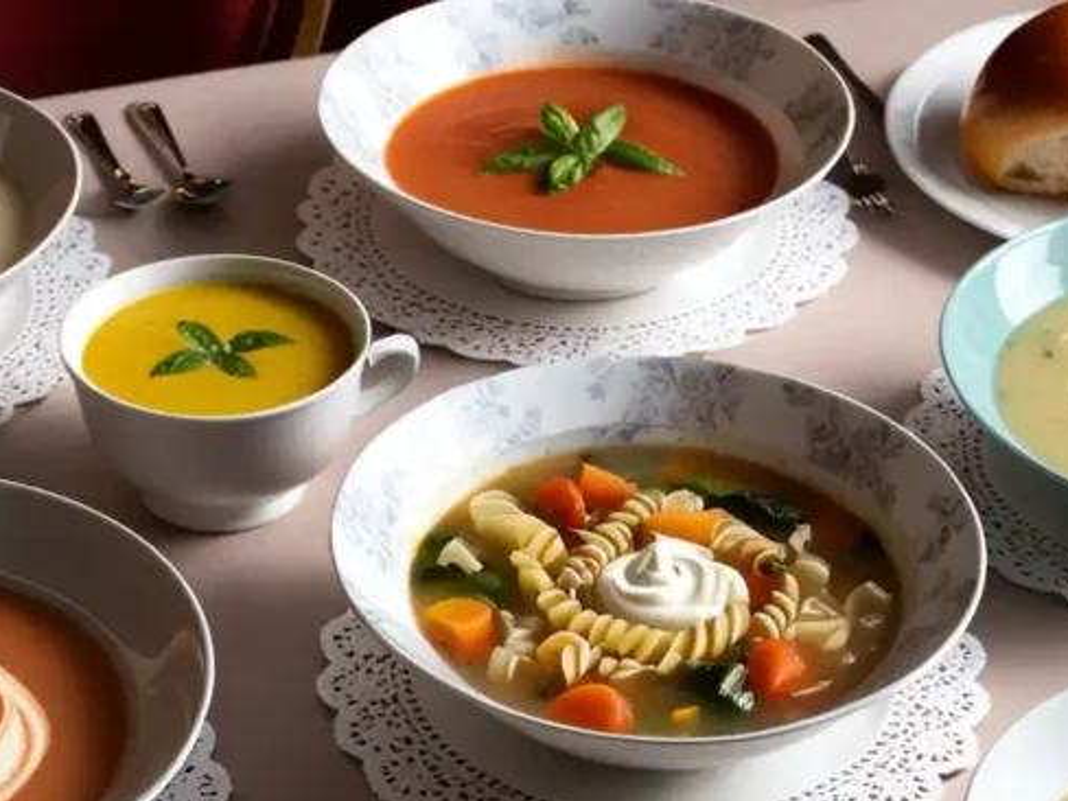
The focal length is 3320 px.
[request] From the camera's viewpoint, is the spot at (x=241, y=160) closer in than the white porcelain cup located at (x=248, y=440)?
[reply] No
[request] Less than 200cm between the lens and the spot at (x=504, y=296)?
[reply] Yes
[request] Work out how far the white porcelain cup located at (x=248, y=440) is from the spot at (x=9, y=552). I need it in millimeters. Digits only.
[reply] 93
